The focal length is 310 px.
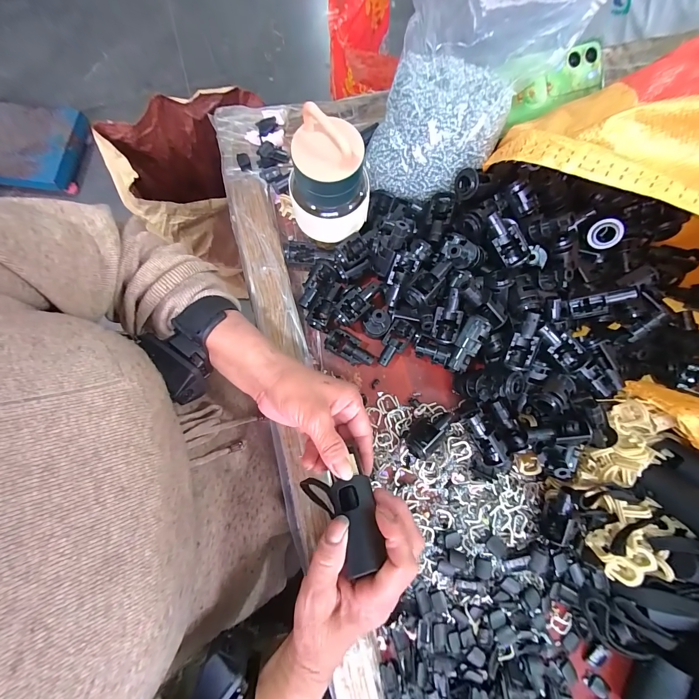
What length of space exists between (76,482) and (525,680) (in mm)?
395

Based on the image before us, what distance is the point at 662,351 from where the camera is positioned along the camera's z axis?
0.32 meters

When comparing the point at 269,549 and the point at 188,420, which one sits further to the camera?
the point at 269,549

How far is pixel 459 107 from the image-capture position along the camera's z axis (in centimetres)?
27.2

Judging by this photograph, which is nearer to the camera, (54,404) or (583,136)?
(54,404)

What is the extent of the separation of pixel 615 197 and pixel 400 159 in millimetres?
244

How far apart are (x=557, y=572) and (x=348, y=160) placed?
411 millimetres

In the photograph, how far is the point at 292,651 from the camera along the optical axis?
21.4cm

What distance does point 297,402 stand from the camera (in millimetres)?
229

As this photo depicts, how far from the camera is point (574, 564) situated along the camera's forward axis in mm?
288

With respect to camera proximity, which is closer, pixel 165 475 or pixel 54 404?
pixel 54 404

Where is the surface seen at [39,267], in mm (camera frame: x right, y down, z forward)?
(-204, -54, 203)

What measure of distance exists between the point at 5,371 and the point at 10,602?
106 mm

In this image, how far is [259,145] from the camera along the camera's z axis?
354 millimetres

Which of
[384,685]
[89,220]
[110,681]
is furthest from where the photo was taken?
[384,685]

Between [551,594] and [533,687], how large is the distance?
79 mm

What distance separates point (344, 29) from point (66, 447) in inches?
27.38

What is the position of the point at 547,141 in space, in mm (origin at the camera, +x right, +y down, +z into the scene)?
(161, -169, 251)

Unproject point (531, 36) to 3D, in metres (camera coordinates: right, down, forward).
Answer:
(0.155, -0.266, 0.262)

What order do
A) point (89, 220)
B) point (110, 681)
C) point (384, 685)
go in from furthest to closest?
point (384, 685) > point (89, 220) > point (110, 681)

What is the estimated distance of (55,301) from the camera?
0.22 meters

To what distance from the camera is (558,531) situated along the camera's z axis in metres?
0.30

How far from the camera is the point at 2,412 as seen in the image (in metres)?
0.15
